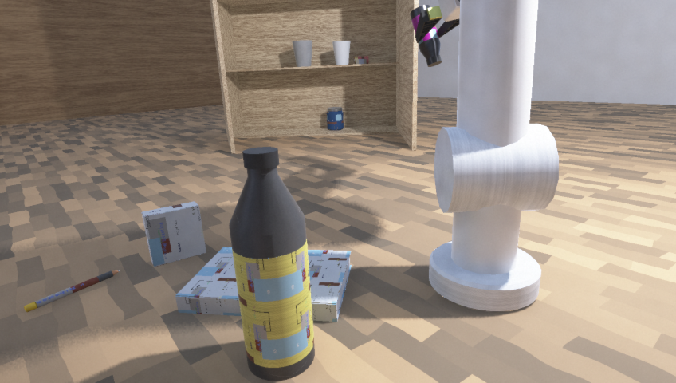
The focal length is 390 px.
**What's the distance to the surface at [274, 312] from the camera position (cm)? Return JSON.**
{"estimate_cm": 34.6}

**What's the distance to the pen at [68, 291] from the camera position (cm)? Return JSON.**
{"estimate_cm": 52.7}

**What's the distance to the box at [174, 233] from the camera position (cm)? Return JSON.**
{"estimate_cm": 60.2}

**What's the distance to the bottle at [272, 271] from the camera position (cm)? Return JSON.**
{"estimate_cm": 33.4}

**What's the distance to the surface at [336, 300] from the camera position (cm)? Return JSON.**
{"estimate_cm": 44.9}

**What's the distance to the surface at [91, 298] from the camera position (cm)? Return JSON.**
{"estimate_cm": 52.1}

